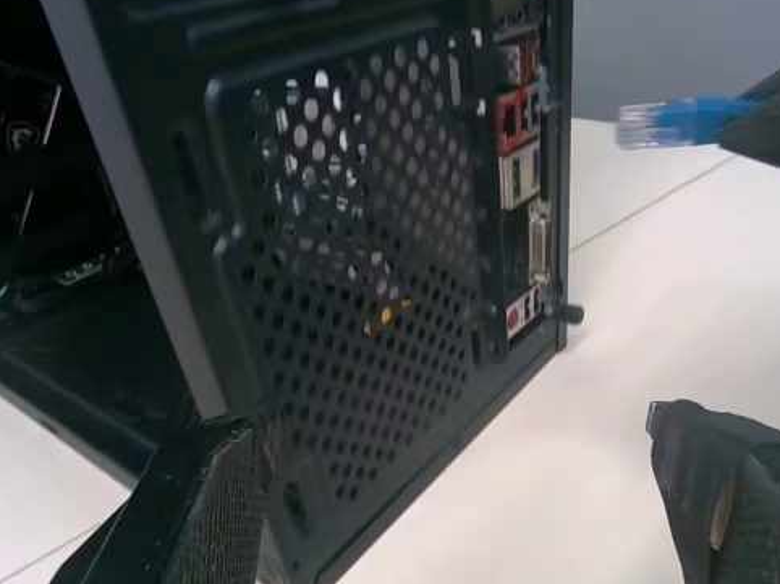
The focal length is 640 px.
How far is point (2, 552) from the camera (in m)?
0.257
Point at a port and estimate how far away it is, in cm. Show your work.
Location: (518, 190)
Edge pixels: (520, 149), (520, 204)
Span in pixels = 204 - 149 = 55 px
Actual span ≈ 2.2 cm
Distance from the camera = focal length * actual span / span in pixels = 640 * 2.2 / 55 = 25.6 cm
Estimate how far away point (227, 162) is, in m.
0.148
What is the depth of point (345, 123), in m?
0.174
